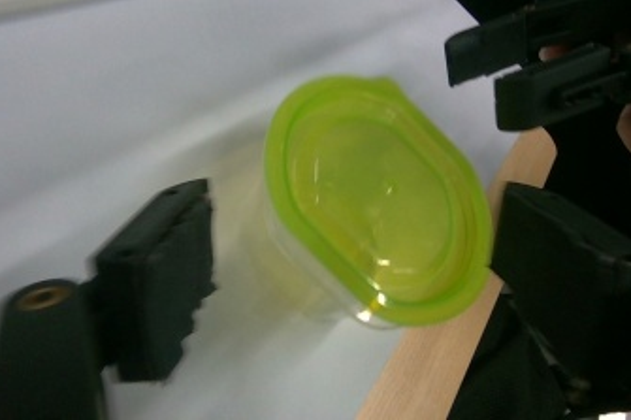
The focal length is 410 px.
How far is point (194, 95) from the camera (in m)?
0.207
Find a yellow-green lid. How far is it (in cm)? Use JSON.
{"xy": [379, 198], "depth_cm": 15.3}
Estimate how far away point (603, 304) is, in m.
0.066
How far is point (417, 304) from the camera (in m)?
0.136
